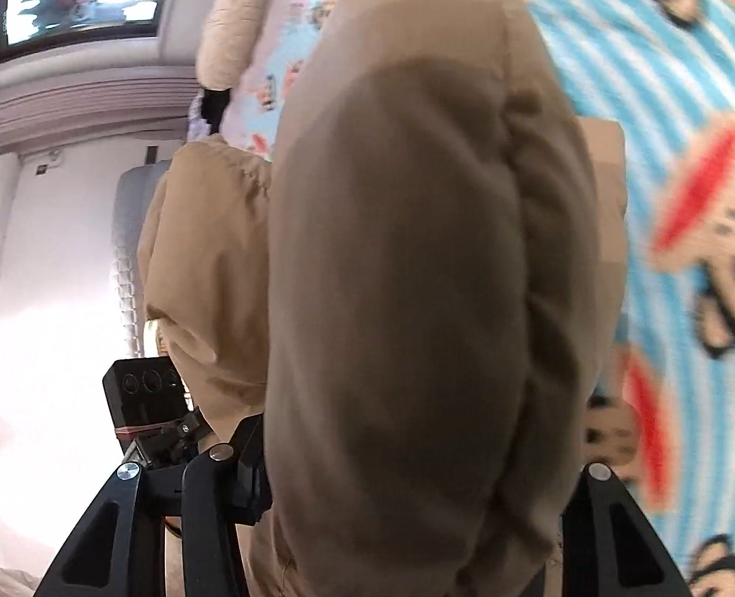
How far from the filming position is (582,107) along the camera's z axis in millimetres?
107

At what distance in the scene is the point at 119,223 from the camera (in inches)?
58.14

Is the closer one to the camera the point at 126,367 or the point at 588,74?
the point at 588,74

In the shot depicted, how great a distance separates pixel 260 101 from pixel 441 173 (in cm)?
56.8

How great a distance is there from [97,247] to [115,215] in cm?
26.0

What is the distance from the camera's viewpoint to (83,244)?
147.8cm

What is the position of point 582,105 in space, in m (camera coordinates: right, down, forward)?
(0.098, -0.089, 0.107)

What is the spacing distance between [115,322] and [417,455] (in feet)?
6.170

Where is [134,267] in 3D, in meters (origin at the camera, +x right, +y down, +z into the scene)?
(-1.238, -0.172, 1.425)

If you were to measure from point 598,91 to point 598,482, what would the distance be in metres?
0.151

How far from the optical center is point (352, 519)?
6.0 cm

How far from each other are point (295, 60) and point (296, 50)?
0.62 inches

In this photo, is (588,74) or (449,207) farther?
(588,74)

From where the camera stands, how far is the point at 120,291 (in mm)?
1371

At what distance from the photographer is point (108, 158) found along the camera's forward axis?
1.651 meters

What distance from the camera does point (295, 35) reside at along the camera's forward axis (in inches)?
13.93

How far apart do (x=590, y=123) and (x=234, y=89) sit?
0.942 metres

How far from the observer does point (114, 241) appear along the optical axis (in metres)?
1.439

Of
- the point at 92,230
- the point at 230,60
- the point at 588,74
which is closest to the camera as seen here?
the point at 588,74

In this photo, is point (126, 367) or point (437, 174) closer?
point (437, 174)

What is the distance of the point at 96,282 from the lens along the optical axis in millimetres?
1485

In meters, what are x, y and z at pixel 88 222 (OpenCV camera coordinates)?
(-1.803, -0.511, 1.513)

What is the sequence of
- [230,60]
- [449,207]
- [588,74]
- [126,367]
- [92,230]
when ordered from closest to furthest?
[449,207] < [588,74] < [126,367] < [230,60] < [92,230]
